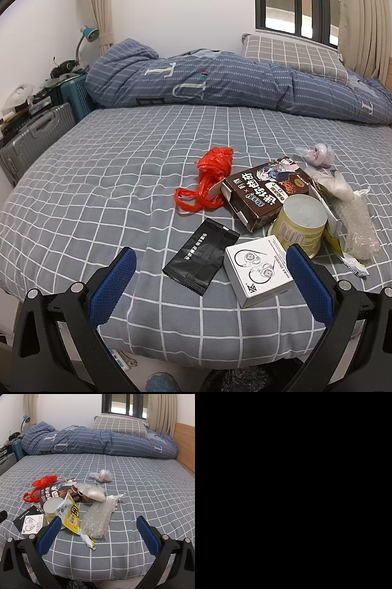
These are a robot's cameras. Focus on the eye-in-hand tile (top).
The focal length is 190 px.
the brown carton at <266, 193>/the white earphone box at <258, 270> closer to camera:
the white earphone box
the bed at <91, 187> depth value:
368 mm
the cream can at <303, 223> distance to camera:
195 mm
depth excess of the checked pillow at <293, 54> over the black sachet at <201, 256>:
457 mm
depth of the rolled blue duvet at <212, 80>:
686 mm
